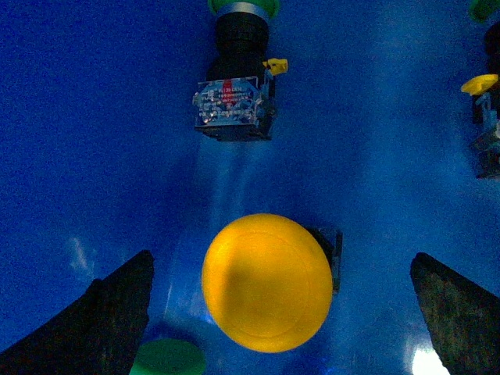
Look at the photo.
### Under the convention that brightness falls off with distance from the lens in a depth image, which object shows up more dimly, the green cap near [168, 357] or the yellow button near [268, 282]?
the green cap

### If something struck the green cap near [168, 357] on its left as seen in the photo, would the green cap near [168, 357] move toward the middle or the edge of the frame?
the middle

### If the green cap near [168, 357] swapped spots with whatever lies at the centre of the frame, would the centre item head left or right?
left

### Does the green cap near [168, 357] fail to be farther from the lens than the yellow button near [268, 282]?
no

